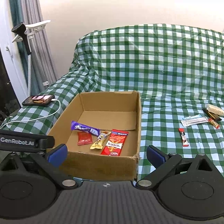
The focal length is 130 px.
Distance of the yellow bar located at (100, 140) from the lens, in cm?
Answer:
Approximately 41.7 cm.
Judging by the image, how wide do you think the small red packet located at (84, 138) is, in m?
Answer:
Something like 0.053 m.
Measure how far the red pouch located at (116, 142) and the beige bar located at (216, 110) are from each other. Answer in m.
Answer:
Estimated: 0.516 m.
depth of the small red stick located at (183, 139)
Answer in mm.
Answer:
422 mm, roughly.
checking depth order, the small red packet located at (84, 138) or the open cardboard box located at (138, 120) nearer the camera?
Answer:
I'd say the open cardboard box.
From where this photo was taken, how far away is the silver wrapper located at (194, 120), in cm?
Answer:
Roughly 48.5 cm from the viewpoint.
